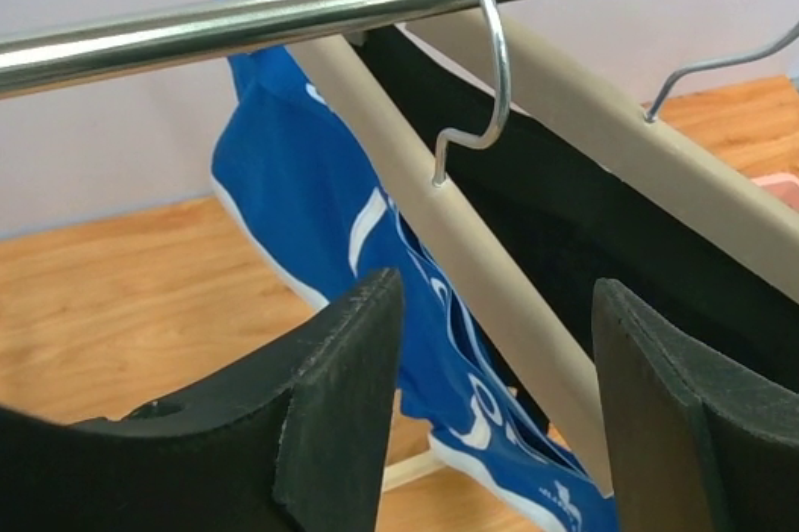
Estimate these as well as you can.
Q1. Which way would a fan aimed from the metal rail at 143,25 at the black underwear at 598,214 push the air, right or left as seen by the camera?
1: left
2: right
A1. 2

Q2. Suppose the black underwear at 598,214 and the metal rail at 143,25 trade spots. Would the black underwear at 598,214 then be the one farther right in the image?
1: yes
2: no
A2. 2

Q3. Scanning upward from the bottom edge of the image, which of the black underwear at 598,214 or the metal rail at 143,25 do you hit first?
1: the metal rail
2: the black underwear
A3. 2

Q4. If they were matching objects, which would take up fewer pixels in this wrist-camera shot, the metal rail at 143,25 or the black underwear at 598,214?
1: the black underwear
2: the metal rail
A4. 1

